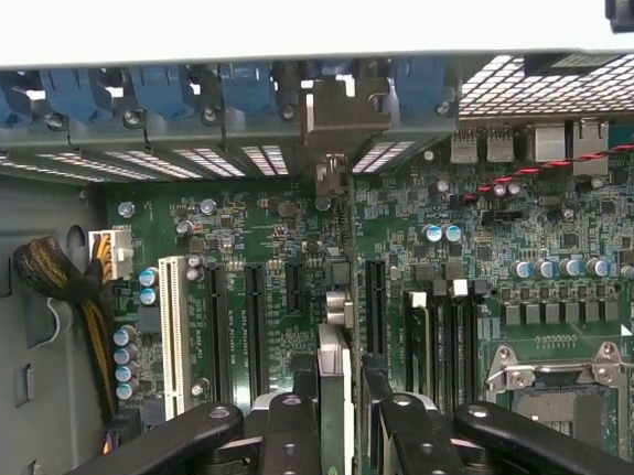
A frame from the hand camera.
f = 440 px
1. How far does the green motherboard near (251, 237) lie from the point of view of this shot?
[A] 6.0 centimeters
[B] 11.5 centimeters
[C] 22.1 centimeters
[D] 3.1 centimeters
[C] 22.1 centimeters
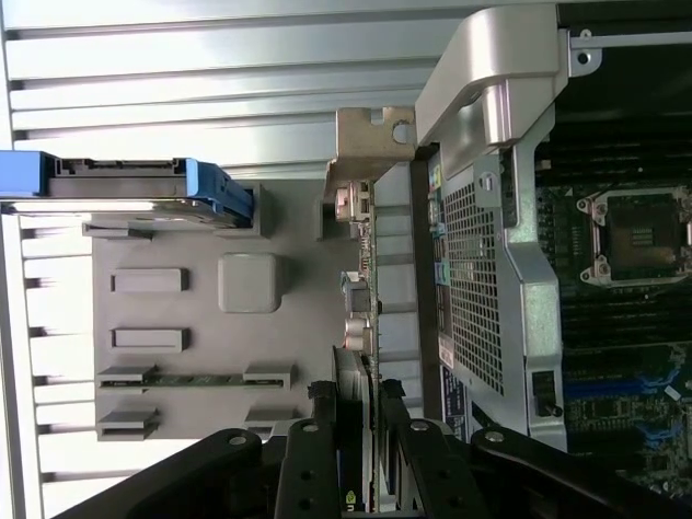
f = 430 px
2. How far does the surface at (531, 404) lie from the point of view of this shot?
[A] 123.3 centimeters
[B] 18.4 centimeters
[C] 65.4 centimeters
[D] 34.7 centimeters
[B] 18.4 centimeters
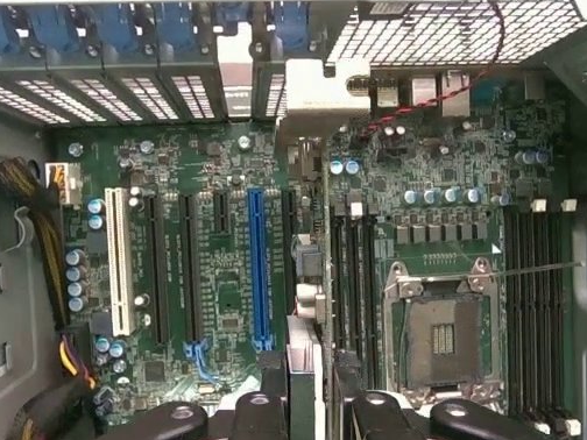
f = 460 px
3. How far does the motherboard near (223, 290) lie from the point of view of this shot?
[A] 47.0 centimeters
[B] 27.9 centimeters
[B] 27.9 centimeters
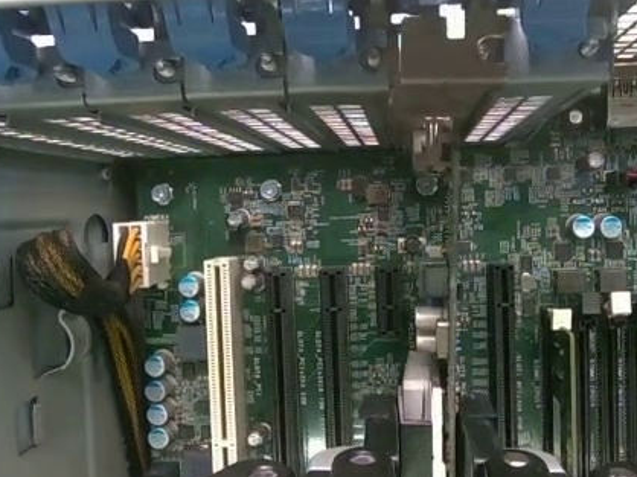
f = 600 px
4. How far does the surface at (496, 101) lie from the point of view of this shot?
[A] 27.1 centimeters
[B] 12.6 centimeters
[B] 12.6 centimeters
